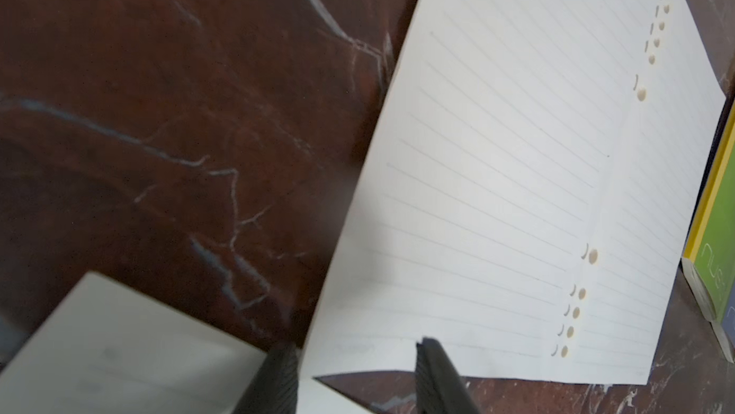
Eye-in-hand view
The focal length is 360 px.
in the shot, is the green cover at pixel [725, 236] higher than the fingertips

yes

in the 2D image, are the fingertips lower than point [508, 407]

no

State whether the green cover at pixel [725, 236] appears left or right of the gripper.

right

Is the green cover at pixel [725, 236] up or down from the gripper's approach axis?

down

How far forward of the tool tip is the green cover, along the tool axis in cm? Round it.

19 cm

